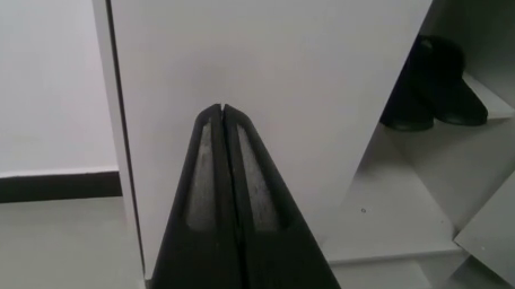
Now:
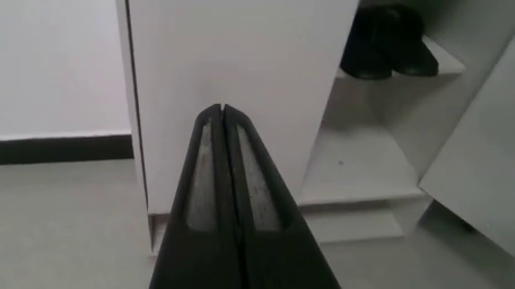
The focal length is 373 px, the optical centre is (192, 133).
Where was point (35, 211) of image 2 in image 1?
[18, 260]
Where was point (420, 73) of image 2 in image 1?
[467, 123]
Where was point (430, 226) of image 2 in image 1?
[464, 280]
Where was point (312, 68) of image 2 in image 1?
[343, 128]
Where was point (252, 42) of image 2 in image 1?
[271, 101]
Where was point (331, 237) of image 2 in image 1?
out of view
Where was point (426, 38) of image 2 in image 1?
[467, 77]
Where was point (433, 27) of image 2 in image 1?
[474, 62]
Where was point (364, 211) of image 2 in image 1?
[387, 261]
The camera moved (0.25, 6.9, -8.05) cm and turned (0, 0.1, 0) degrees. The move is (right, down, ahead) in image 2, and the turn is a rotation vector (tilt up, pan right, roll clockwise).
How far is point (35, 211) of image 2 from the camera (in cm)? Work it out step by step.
Same point in image 1: (18, 260)
Lens distortion: small
Corrected for the turn = (18, 260) rotated by (0, -0.1, 0) degrees = (17, 260)
Disparity in y = 260 - 211 = 49 px
Pixels from centre = 260 - 133 = 127 px
Depth = (focal length · move down - pixels from centre · move ahead) / disparity = (373 · 6.9 - 127 · (-8.05)) / 49 = (2573.7 - (-1022.35)) / 49 = 3596.05 / 49 = 73.4 cm
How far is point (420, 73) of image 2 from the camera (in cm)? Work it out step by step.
Same point in image 1: (467, 123)
Lens distortion: small
Corrected for the turn = (467, 123) rotated by (0, -0.1, 0) degrees = (466, 123)
Disparity in y = 123 - 73 = 50 px
Pixels from centre = 123 - 133 = -10 px
Depth = (focal length · move down - pixels from centre · move ahead) / disparity = (373 · 6.9 - (-10) · (-8.05)) / 50 = (2573.7 - 80.5) / 50 = 2493.2 / 50 = 49.9 cm
